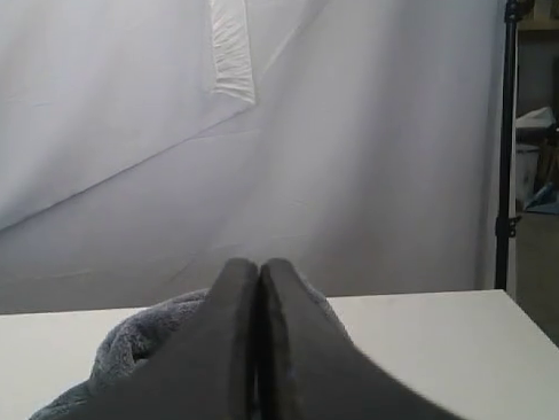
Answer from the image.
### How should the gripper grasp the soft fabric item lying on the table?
Pinch a raised fold, then lift slowly.

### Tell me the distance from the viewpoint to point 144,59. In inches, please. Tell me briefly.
Close to 41.8 inches.

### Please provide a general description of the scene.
A crumpled grey cloth rests on a white tabletop, partly hidden behind the dark, blurred gripper in the foreground. A pale fabric sheet hangs behind the table as a backdrop. A black vertical pole stands at the right, with part of a shelving area visible beyond it.

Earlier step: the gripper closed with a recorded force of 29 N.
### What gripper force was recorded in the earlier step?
The recorded gripper force was 29 N.

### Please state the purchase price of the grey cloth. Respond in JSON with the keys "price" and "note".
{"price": null, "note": "The purchase price cannot be determined from the photo."}

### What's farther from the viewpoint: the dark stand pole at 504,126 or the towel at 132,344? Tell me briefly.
Farther: the dark stand pole

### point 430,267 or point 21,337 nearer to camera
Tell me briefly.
Going with point 21,337.

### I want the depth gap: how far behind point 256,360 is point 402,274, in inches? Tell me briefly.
44.4 inches behind.

